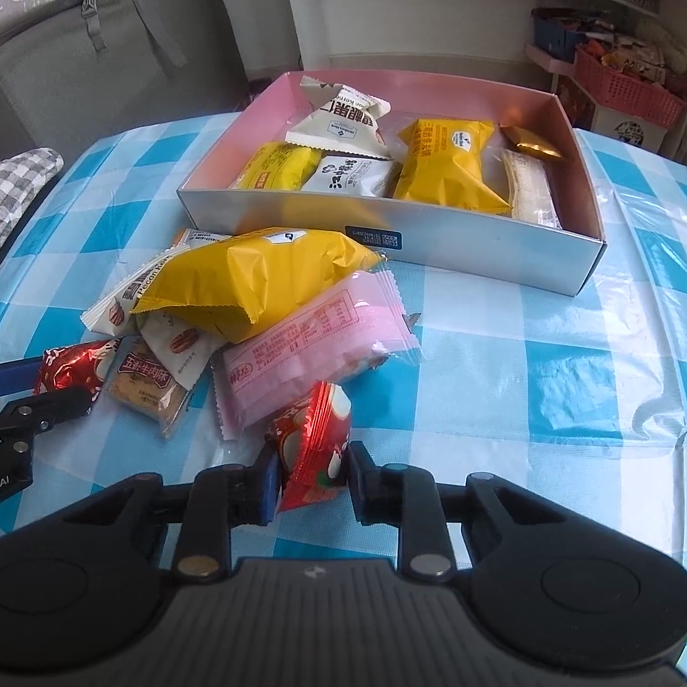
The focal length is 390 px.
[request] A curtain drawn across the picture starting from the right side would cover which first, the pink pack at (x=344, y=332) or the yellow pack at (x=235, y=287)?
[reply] The pink pack
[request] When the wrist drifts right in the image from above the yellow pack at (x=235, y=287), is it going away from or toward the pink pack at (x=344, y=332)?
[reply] Toward
